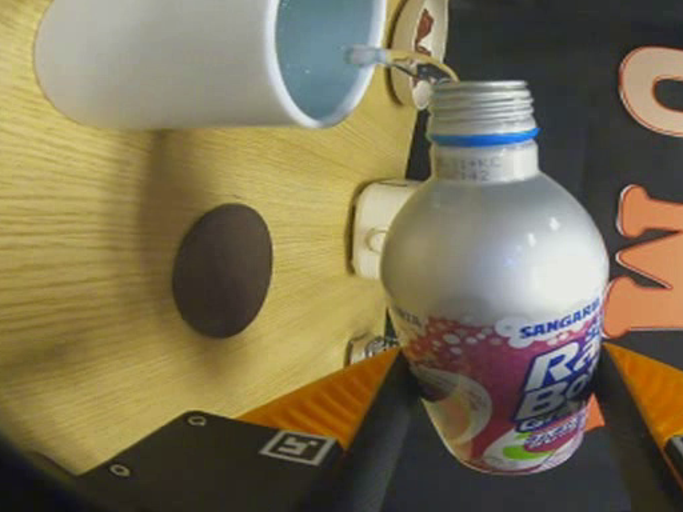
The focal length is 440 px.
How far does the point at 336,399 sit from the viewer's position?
119 millimetres

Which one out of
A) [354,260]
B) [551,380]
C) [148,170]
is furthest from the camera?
[354,260]

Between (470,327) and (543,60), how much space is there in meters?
0.68

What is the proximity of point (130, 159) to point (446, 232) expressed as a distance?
0.13m

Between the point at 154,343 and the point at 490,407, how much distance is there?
148 mm

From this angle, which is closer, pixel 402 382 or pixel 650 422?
pixel 650 422

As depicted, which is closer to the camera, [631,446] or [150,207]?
[631,446]

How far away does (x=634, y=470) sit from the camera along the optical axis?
78 mm

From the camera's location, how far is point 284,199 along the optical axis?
291 mm

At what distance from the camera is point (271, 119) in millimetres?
106

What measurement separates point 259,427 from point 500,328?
0.06 meters

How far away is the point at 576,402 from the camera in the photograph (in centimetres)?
11.8

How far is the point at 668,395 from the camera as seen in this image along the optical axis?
86 mm

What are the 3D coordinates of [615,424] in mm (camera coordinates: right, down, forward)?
(70, 58, 96)

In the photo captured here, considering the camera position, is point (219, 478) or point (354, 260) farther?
point (354, 260)

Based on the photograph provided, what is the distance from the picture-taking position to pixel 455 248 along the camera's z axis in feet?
0.32

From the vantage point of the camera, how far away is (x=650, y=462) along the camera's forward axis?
0.07 meters

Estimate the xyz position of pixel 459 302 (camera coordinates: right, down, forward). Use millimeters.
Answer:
(27, 13, 99)

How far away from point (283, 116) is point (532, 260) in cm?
7.2

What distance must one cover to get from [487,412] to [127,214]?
0.15 metres

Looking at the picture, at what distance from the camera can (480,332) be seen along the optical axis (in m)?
0.10

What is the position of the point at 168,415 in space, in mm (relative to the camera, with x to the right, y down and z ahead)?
(-97, 94, 201)

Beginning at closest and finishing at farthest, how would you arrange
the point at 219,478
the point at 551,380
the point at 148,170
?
the point at 219,478
the point at 551,380
the point at 148,170
